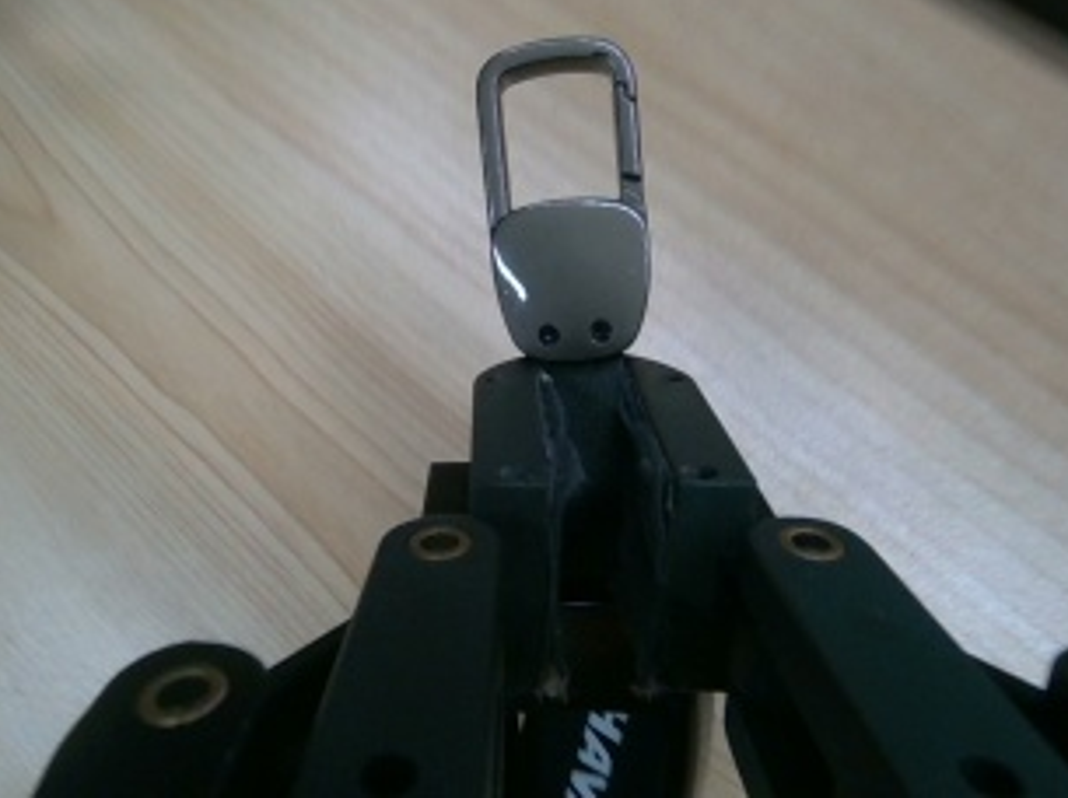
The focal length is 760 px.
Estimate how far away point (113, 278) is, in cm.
18.8
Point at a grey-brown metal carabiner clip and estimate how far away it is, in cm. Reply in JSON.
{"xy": [569, 246], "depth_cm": 8.1}
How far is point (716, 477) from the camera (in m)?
0.075
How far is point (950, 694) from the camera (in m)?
0.052
